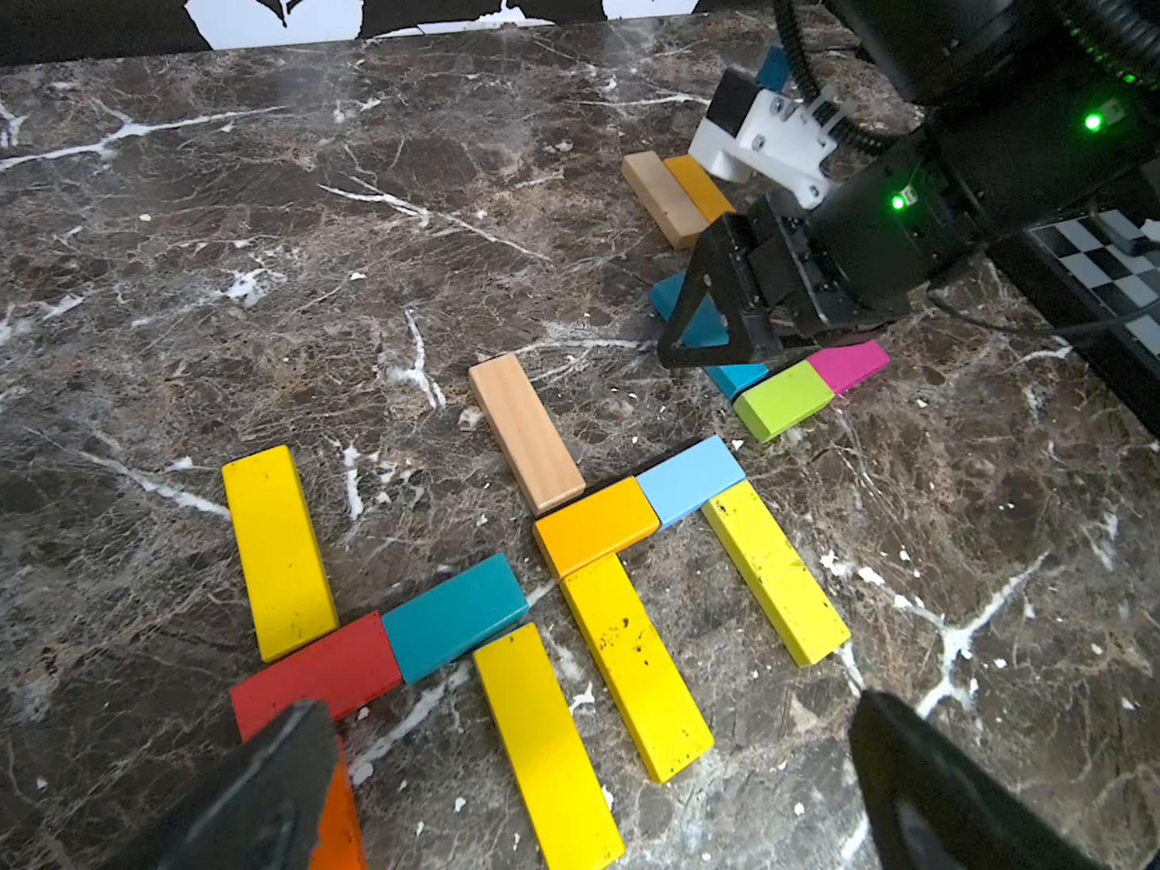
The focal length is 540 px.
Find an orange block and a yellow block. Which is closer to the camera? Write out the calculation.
Orange block: pixel (339, 868), depth ≈ 19.4 cm
Yellow block: pixel (552, 769), depth ≈ 22.0 cm
Comparison: 19.4 < 22.0
Closer: orange block
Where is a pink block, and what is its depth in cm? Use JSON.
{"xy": [845, 365], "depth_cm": 36.1}
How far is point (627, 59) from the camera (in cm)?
53.8
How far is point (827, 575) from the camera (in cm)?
29.9
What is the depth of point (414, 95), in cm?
44.6
